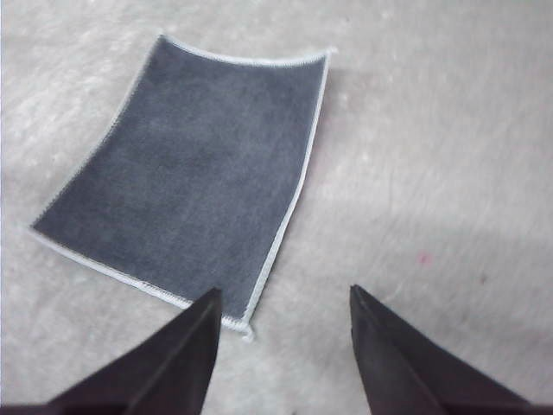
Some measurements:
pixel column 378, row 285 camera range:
26.7 centimetres.
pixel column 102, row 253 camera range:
33.2 centimetres.
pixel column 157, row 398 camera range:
7.5 centimetres.
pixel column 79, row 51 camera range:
50.2 centimetres.
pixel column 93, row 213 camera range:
35.6 centimetres.
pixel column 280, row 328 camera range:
26.8 centimetres.
